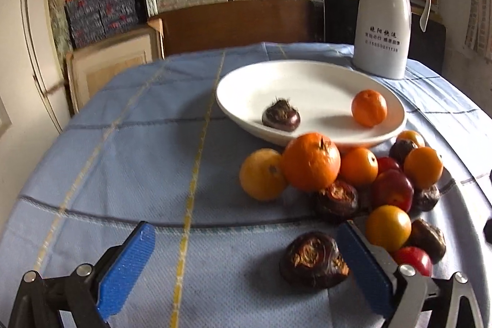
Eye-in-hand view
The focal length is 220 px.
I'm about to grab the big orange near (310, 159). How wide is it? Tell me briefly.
0.044 m or so.
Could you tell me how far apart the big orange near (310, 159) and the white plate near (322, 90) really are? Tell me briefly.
Close to 0.233 m.
